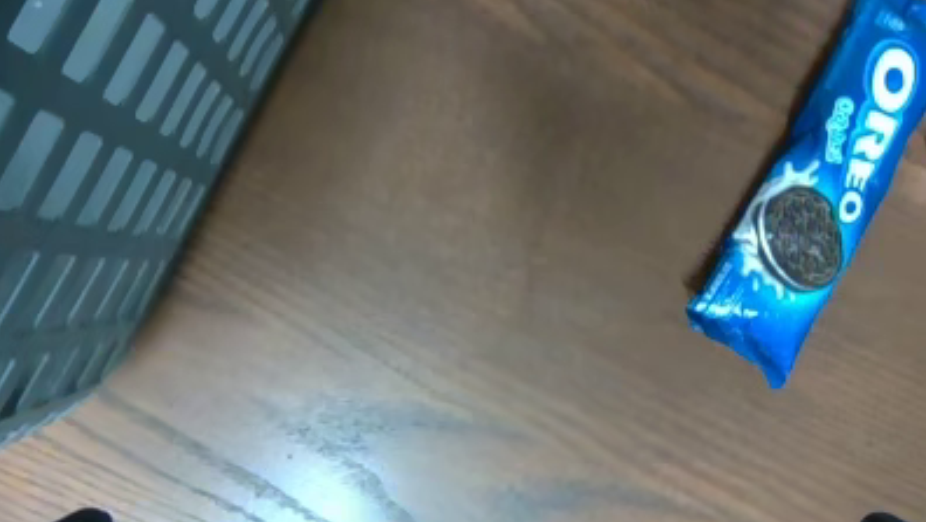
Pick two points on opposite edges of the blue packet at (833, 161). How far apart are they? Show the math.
Real size: about 19.2 cm
Endpoints: (729, 345), (925, 1)
Size in the image = sqrt((925 - 729)^2 + (345 - 1)^2) = 396 px
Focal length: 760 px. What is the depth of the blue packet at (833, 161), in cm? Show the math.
Distance = focal length * real size / size in the image = 760 * 19.2 / 396 = 36.8 cm
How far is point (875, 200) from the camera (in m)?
0.35
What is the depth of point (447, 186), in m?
0.37
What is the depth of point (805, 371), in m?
0.37
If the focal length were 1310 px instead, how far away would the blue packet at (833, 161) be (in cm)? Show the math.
Distance = focal length * real size / size in the image = 1310 * 19.2 / 396 = 63.5 cm
